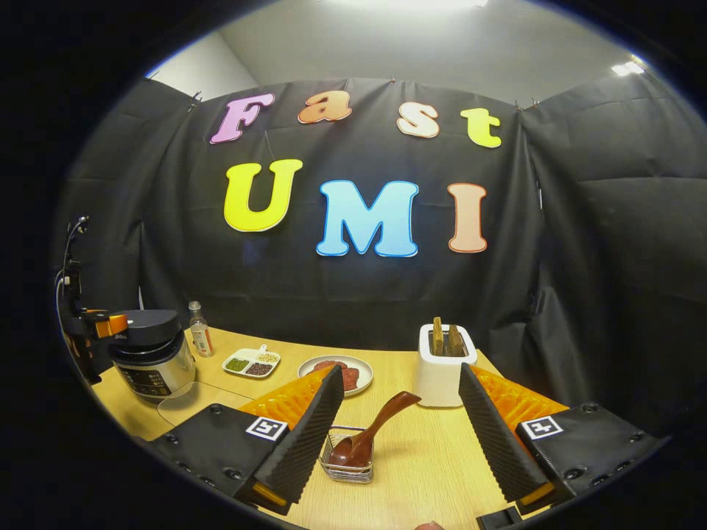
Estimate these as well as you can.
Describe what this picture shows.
A gripper's two jaws reach over a wooden table holding a cooker, a bottle, a divided dish, a plate of meat, a white toaster and a brown spoon in a wire basket, with colourful letters reading "Fast UMI" on a black curtain behind.
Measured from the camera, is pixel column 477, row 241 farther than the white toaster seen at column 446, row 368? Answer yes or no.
yes
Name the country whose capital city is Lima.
Lima is the capital of Peru.
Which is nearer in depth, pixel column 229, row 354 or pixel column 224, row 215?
pixel column 229, row 354
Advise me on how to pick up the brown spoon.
Grip it gently by its raised handle and lift it straight up so the wire basket doesn't tip.
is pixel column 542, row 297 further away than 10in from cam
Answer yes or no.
yes
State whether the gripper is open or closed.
The gripper is open, with its two jaws spread well apart.
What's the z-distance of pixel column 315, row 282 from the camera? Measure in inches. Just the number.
33.1
